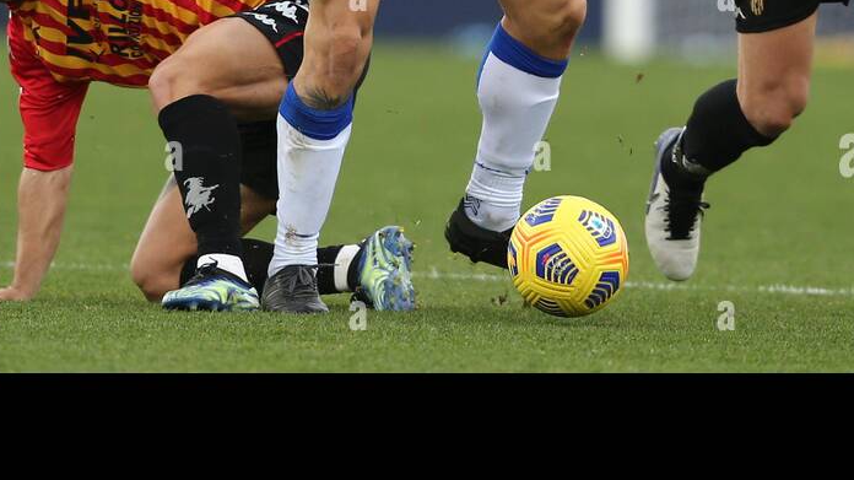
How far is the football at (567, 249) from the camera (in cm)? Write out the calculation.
Opposite edges: (507, 256), (629, 256)
Physical size ≈ 29.7 cm
Size in the image = 629 − 507 = 122 px
Focal length ≈ 2400 px
Distance from the camera = focal length × physical size / size in the image = 2400 × 29.7 / 122 = 584.3 cm
